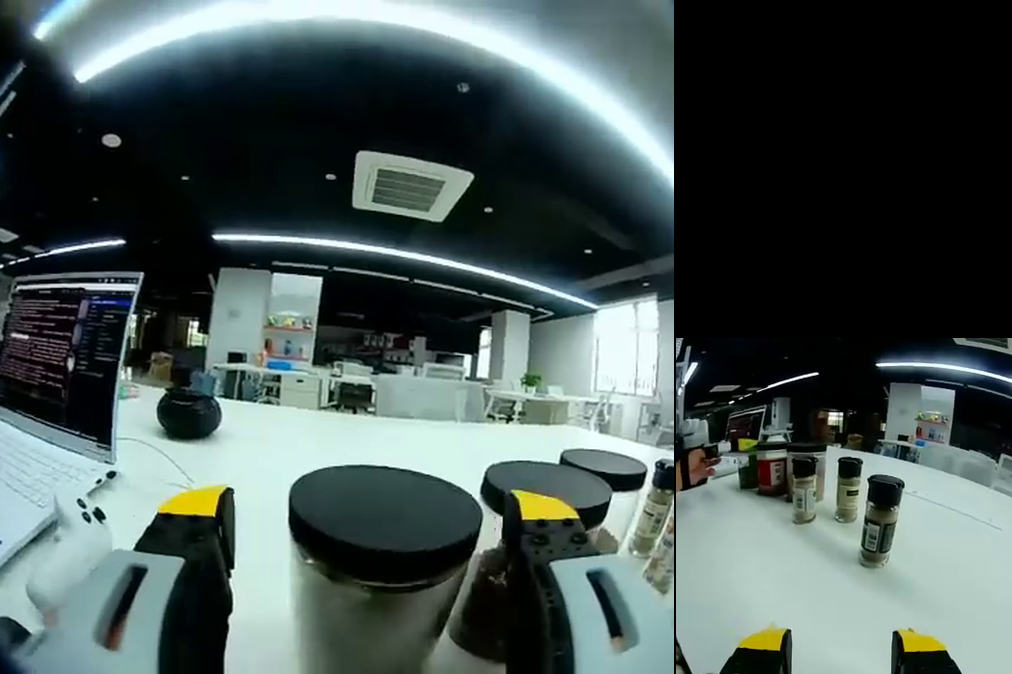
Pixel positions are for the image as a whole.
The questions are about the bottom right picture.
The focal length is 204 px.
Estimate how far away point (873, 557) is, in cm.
24.0
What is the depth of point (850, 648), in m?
0.16
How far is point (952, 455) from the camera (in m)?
0.96
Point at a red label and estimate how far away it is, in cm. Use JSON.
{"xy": [772, 469], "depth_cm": 41.0}
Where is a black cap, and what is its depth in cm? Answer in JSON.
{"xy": [886, 490], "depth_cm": 20.1}
